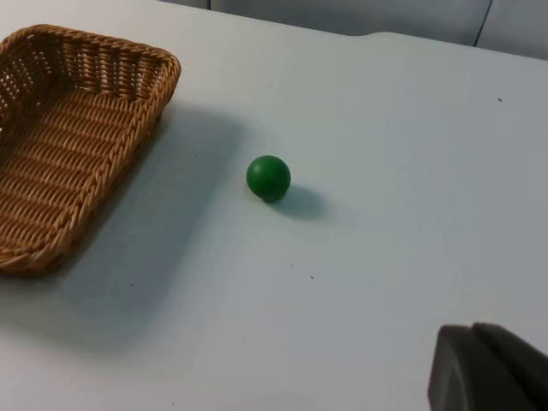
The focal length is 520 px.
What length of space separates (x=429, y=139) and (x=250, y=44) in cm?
27.4

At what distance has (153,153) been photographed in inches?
21.72

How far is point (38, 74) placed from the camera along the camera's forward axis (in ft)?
1.930

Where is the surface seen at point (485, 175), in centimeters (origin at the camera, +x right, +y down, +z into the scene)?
(22.3, -4.8, 55.2)

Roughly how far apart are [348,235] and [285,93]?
227mm

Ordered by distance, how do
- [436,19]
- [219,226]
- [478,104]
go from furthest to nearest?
[436,19]
[478,104]
[219,226]

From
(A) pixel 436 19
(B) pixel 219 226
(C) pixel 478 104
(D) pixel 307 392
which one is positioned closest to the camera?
(D) pixel 307 392

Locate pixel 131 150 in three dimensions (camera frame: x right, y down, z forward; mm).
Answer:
(-132, -65, 487)

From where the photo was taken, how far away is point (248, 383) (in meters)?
0.392

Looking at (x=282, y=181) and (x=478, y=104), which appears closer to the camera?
(x=282, y=181)

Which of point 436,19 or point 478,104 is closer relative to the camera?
point 478,104

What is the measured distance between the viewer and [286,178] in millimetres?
494

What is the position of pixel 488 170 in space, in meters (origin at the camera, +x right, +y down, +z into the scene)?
(0.228, -0.053, 0.556)

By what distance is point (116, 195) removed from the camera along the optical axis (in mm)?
510

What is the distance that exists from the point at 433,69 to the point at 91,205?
0.469m

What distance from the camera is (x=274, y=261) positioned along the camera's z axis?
18.34 inches

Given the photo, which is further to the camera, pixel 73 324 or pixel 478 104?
pixel 478 104

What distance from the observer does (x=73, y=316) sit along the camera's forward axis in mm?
421

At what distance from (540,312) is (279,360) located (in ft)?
0.740

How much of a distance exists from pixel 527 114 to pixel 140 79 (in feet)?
1.473

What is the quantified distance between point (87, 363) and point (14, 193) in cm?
19.5

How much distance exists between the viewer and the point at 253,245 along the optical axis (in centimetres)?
47.7

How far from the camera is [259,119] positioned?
597 millimetres
